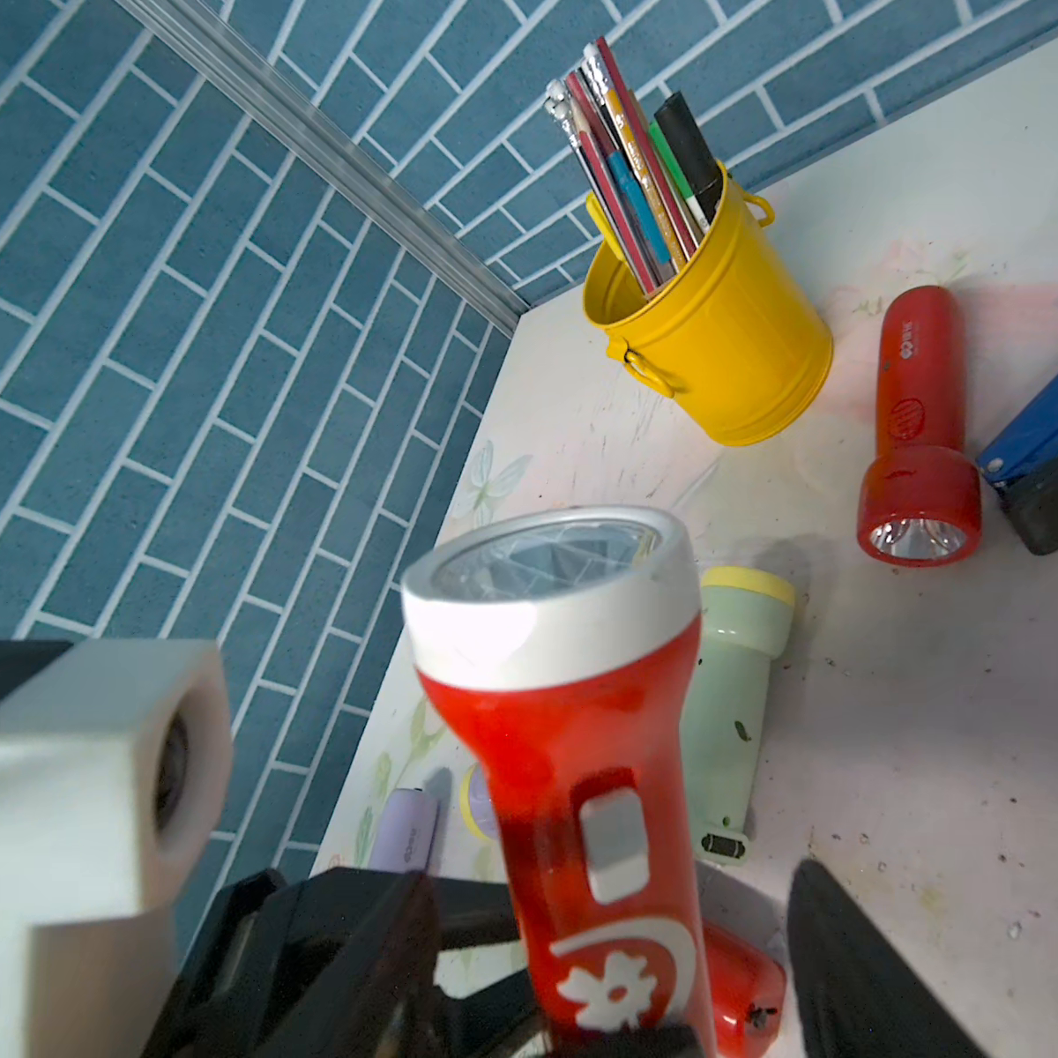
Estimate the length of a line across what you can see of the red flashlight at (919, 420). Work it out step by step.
Real size ≈ 12.2 cm
Opposite edges: (919, 287), (919, 566)
Size in pixels = 566 - 287 = 279 px
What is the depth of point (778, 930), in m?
0.246
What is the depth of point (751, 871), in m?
0.264
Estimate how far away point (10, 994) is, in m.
0.081
